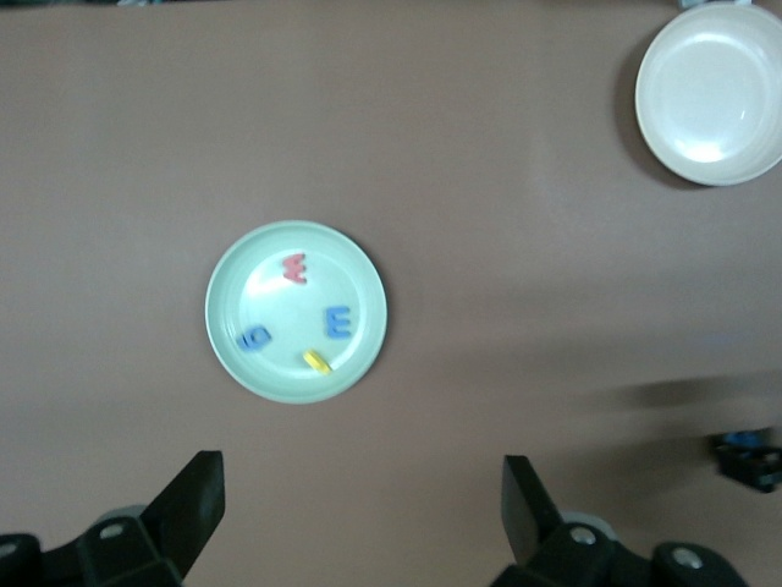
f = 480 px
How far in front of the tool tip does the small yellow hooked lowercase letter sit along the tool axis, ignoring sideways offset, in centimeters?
Approximately 36.8 centimeters.

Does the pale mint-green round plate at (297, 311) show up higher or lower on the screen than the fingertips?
Higher.

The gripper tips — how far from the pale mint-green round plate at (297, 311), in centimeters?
Approximately 39.3 centimeters.

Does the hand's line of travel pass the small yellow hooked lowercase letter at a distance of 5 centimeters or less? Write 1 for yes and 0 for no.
0

